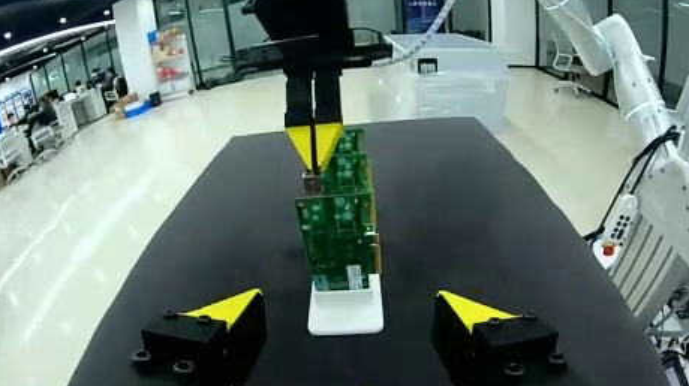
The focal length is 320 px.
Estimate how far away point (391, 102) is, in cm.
289.5
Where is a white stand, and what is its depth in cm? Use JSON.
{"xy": [336, 311], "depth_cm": 32.3}
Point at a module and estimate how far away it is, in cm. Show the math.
Location: (336, 217)
Edges: (299, 217), (373, 206)
Apparent size = √((373 - 299)² + (217 - 206)²) = 75 px
Real size ≈ 6.4 cm
Distance = focal length × real size / apparent size = 320 × 6.4 / 75 = 27.3 cm
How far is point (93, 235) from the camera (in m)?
1.757
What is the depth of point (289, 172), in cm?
63.6
